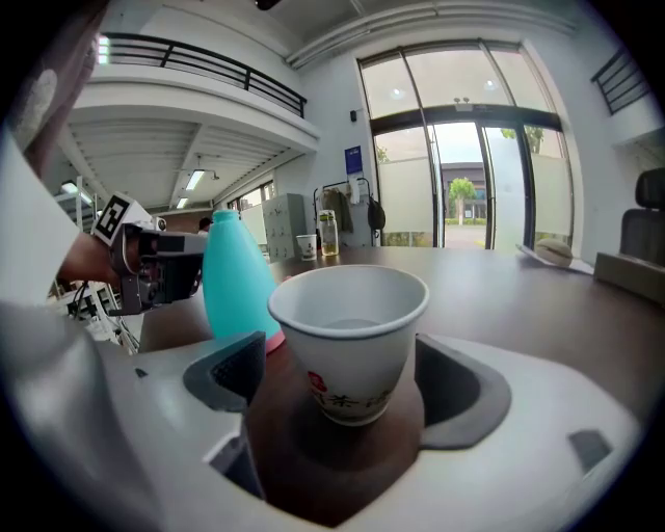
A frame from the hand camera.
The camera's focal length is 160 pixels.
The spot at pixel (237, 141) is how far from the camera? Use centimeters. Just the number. 216.0
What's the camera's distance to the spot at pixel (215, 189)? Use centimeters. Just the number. 423.3
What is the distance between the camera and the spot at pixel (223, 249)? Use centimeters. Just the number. 11.8
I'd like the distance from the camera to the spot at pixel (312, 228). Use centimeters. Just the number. 316.0
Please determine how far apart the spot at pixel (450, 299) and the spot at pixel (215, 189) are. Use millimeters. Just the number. 6287
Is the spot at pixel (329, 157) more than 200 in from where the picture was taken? No.
